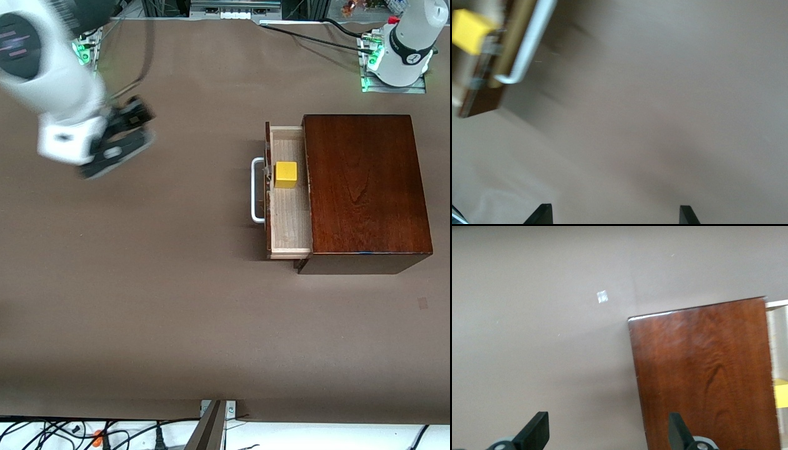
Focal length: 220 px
What's the camera's distance to the block at pixel 472,29 in millimetres? Number only. -> 325
Give me the side offset to the block at pixel 472,29, measured from the fingertips. (Unit: millimetres) Number only. Use signs: + is right. -> -230
From the gripper's perspective, how far above or below its aim is the block at pixel 472,29 in millimetres? Number only. Use signs: + is up. -> 195
